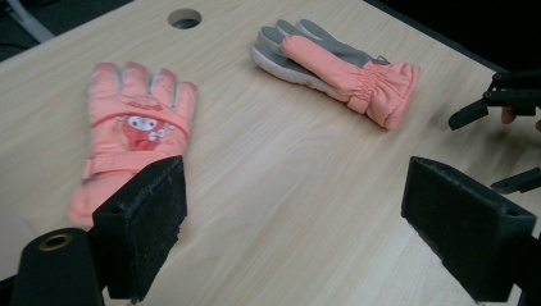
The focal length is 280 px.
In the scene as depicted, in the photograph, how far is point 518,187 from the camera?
260 millimetres

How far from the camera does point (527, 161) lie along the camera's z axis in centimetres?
33.8

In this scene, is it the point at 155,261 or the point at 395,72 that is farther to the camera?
the point at 395,72

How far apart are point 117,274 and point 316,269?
22.1 cm

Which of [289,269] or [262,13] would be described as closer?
[289,269]

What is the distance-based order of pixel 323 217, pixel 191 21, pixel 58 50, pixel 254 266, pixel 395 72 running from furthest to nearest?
pixel 191 21 → pixel 58 50 → pixel 395 72 → pixel 323 217 → pixel 254 266

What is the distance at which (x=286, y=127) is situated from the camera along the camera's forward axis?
1.087 feet

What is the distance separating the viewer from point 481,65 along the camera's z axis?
1.368 feet

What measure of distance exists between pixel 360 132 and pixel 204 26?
10.61 inches

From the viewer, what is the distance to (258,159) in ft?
1.007

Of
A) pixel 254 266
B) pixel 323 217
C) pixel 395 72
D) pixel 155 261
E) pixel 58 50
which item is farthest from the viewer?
pixel 58 50

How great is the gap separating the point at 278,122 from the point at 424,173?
0.256 metres

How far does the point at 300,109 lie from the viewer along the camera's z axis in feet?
1.136

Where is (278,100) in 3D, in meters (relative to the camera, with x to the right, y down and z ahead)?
(0.010, -0.066, 0.350)

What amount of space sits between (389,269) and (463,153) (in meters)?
0.181

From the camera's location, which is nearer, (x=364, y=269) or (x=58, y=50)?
(x=364, y=269)

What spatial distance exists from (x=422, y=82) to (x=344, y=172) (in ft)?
0.640

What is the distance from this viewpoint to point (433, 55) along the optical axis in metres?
0.418

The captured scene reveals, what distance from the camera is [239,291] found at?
0.242 m

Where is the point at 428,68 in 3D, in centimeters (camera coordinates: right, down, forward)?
(23.1, -12.4, 40.4)

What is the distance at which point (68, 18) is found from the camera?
4.253 feet

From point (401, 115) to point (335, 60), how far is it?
10.2cm

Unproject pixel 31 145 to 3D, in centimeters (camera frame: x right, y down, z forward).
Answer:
(-25.2, -0.8, 29.1)
